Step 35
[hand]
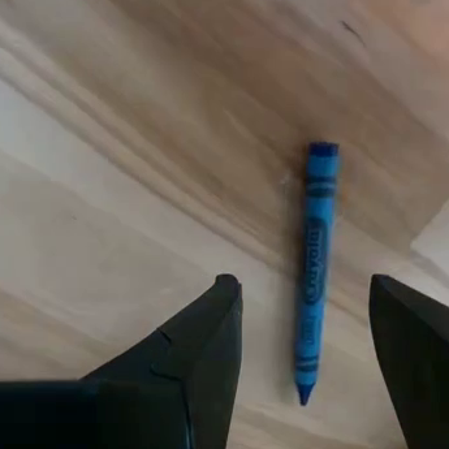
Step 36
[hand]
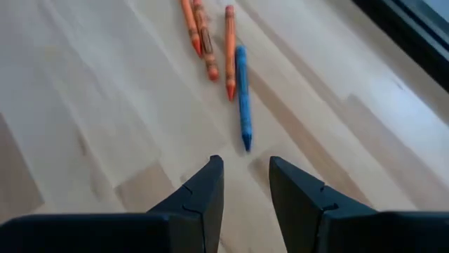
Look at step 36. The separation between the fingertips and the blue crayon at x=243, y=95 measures 89 millimetres.
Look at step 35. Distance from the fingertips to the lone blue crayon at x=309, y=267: 24 millimetres.
